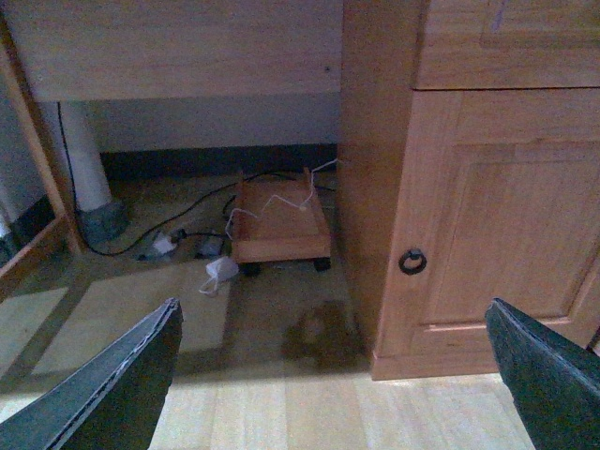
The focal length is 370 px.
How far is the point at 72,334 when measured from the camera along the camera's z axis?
2.668 ft

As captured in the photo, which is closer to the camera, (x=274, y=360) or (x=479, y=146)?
(x=479, y=146)

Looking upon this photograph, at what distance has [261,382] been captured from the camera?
0.71m

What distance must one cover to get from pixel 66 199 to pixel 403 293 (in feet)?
2.86

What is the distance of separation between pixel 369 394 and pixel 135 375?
0.67 meters

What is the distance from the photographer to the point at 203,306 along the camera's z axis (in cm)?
88.9

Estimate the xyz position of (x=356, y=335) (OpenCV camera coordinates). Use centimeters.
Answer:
(12.0, 22.6, 79.7)

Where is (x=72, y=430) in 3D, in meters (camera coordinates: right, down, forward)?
(-0.037, 0.033, 0.060)

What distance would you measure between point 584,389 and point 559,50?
1.521 ft

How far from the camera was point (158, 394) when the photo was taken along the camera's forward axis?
0.09m

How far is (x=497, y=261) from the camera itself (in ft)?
1.85

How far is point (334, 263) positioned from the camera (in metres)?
1.00

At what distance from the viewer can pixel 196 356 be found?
29.98 inches

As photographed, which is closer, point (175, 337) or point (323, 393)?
point (175, 337)

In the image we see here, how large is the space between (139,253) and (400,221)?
817mm

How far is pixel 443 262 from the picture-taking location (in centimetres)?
56.2
